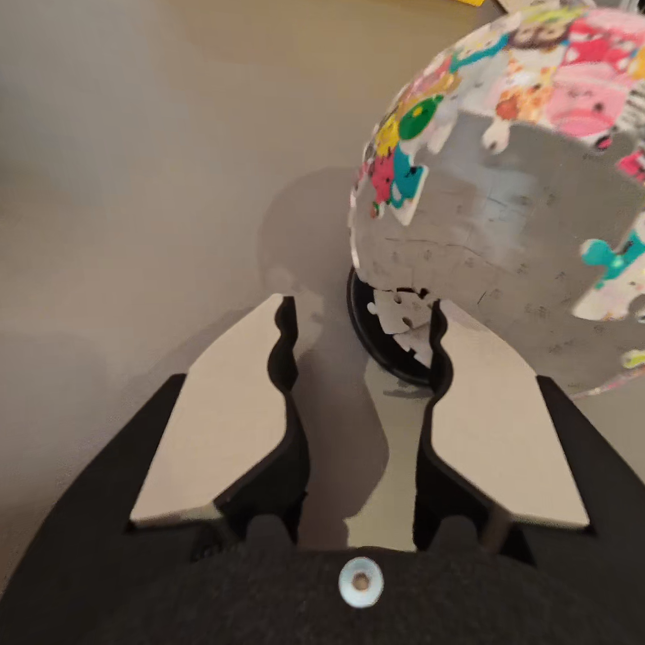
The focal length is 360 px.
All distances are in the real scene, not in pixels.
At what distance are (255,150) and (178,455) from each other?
0.574ft

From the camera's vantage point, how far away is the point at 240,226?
184 millimetres

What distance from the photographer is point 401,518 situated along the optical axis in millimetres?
151

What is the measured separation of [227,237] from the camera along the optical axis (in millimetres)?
180

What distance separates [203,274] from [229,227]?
1.12 inches

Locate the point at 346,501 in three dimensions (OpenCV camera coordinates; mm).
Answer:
(11, 75, 149)

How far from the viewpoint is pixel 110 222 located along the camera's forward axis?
169 millimetres

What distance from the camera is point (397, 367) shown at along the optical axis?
0.171 metres

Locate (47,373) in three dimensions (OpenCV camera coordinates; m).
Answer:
(-0.096, 0.019, 0.142)

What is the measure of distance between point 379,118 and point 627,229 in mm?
205

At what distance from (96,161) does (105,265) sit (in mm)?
53

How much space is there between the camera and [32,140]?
17.4 centimetres

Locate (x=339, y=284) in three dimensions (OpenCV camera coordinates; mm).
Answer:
(10, -19, 186)

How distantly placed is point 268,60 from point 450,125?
0.193 m

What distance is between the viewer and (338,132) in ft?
0.735

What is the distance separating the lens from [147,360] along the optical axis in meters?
0.152

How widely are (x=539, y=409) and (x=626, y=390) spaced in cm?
20.0

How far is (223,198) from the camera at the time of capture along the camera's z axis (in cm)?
18.7
